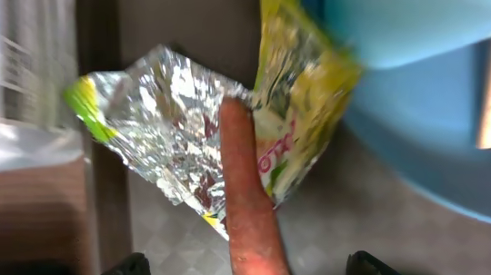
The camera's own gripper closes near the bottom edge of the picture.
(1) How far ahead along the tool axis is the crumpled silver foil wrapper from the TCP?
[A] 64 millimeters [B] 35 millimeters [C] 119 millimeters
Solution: [A] 64 millimeters
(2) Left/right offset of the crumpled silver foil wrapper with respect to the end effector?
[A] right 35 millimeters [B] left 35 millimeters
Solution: [B] left 35 millimeters
